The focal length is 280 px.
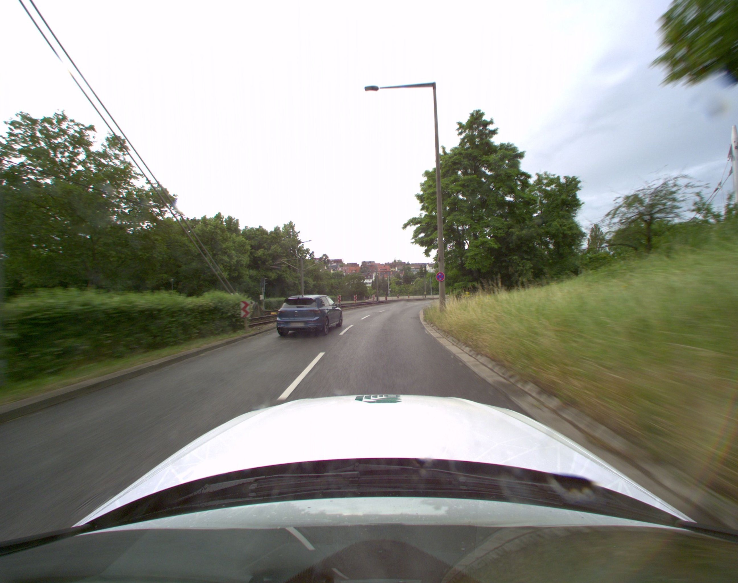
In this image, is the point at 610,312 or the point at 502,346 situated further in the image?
the point at 502,346

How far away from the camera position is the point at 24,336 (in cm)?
486

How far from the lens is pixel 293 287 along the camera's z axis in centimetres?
4904

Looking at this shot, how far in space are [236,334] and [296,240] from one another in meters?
43.9

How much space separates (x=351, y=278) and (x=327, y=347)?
197 ft

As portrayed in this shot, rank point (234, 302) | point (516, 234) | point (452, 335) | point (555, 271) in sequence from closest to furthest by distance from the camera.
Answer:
point (452, 335) → point (234, 302) → point (516, 234) → point (555, 271)

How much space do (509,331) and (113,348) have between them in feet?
28.4

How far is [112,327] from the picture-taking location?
251 inches

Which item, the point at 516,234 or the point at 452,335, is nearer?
the point at 452,335

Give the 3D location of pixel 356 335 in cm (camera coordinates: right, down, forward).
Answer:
(-63, 157, 968)

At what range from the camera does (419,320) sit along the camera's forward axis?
14.7 meters

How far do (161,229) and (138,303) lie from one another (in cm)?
2749

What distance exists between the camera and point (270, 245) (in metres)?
46.1

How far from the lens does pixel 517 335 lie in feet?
15.1

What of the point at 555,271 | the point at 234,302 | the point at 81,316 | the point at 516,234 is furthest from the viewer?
the point at 555,271

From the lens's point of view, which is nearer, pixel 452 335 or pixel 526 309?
pixel 526 309

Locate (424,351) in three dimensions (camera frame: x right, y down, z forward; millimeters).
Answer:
(1265, 1530, 6889)

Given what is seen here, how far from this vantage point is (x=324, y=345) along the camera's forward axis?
26.2 ft

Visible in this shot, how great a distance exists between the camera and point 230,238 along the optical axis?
1466 inches

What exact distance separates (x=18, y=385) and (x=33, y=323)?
120 centimetres

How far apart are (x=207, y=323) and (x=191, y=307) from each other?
3.14 feet

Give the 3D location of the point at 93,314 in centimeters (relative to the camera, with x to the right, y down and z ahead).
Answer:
(-596, 52, 585)

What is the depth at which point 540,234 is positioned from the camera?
24.2 m
